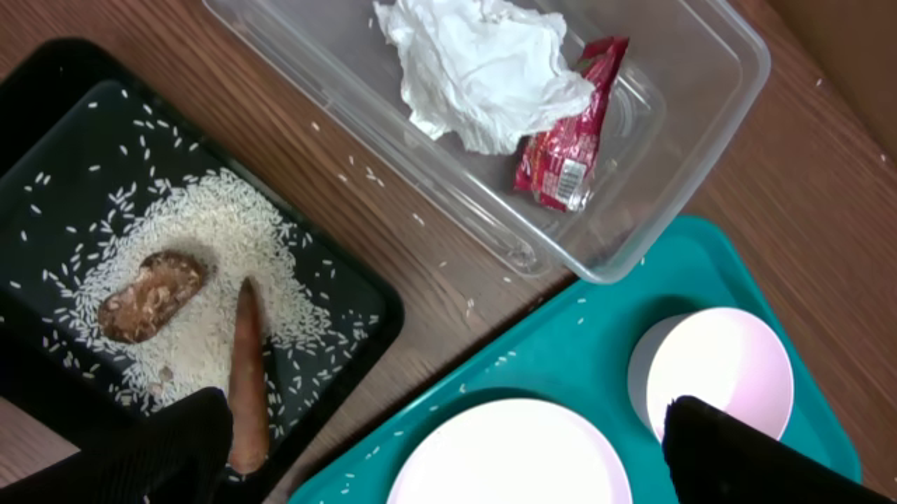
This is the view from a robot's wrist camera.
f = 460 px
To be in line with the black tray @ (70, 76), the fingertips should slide 24.2 centimetres left.
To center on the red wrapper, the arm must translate right.
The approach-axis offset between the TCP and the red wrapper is 25.7 centimetres.
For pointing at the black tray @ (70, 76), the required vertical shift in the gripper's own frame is up.
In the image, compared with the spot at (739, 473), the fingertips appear higher.
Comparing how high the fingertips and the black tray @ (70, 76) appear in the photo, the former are lower.
